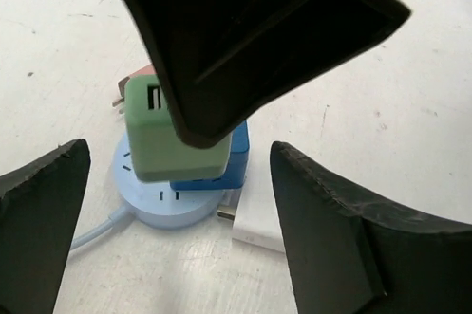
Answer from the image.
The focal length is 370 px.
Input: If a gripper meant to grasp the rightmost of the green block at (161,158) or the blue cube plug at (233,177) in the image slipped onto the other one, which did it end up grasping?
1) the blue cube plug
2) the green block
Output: 2
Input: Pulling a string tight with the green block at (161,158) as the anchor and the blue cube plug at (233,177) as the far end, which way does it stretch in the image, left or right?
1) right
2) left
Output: 1
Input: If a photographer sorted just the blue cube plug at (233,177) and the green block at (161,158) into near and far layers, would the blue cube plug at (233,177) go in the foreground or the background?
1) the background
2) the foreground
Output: 1
